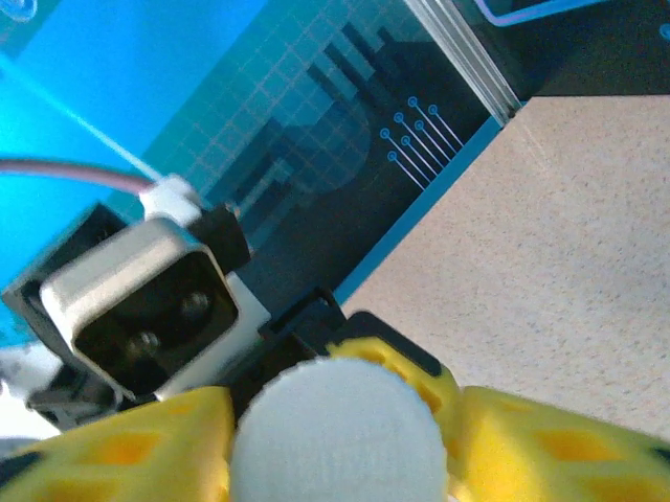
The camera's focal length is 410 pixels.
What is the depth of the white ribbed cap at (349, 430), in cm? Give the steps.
Physical span ≈ 3.9 cm
Endpoints: (238, 430), (439, 430)
Span in the image = 439 − 238 = 201 px
Distance from the camera = focal length × physical span / span in the image = 410 × 3.9 / 201 = 8.0 cm
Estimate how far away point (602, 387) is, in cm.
35.0
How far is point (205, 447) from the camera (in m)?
0.079
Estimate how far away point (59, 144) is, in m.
0.591
